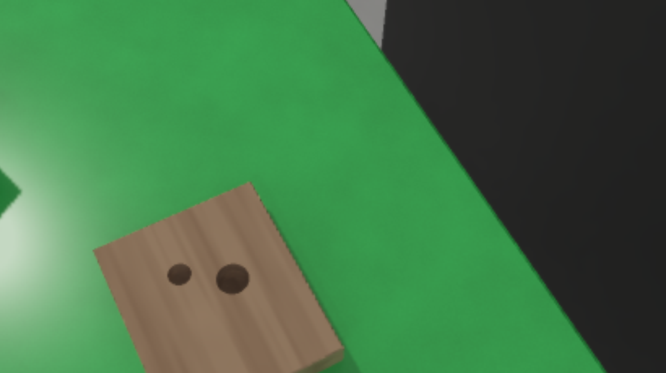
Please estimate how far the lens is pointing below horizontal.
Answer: ~60 deg
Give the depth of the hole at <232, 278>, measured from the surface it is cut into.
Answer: ~11 millimeters
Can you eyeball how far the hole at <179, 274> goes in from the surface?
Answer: ~7 millimeters
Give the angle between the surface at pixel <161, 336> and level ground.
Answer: ~0 deg
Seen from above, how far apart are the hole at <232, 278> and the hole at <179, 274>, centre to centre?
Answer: ~17 millimeters
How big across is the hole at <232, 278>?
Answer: ~11 millimeters
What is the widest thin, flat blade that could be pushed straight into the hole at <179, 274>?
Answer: ~8 millimeters
